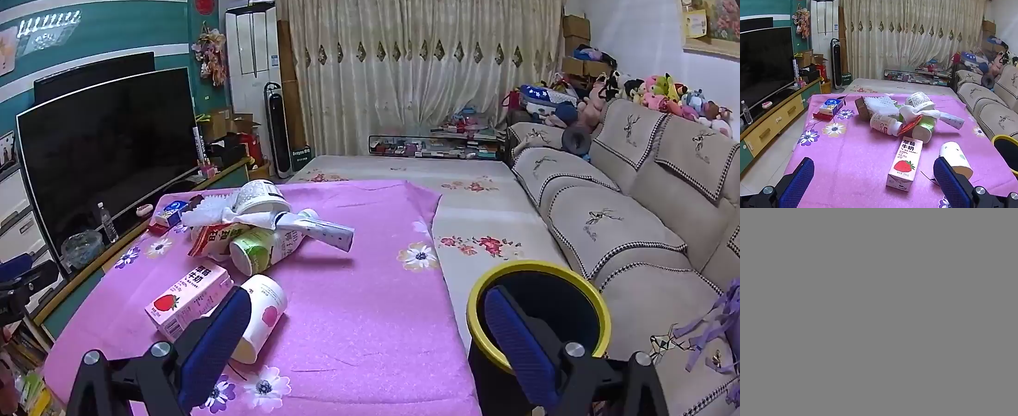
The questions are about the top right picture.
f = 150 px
> Which is farther away in this picture, the pink strawberry milk carton at x=902, y=162 or the blue tissue box at x=831, y=107?
The blue tissue box
> Would the pink strawberry milk carton at x=902, y=162 make it through a 10 centimeters-wide passage? (yes/no)
Yes
> depth of the white paper cup at x=956, y=159
Report lengths in cm.
Roughly 24.8 centimeters
> Estimate how far the pink strawberry milk carton at x=902, y=162 lies from the blue tissue box at x=831, y=107 in the physical scene. Report lengths in cm.
Roughly 31.5 centimeters
